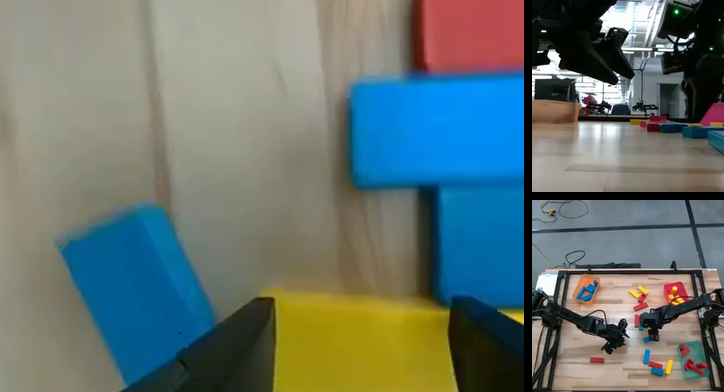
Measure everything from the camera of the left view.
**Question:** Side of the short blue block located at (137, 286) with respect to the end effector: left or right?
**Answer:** left

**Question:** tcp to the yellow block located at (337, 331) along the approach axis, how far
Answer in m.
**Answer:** 0.007 m

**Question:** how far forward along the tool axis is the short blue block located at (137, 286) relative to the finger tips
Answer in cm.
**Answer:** 1.5 cm

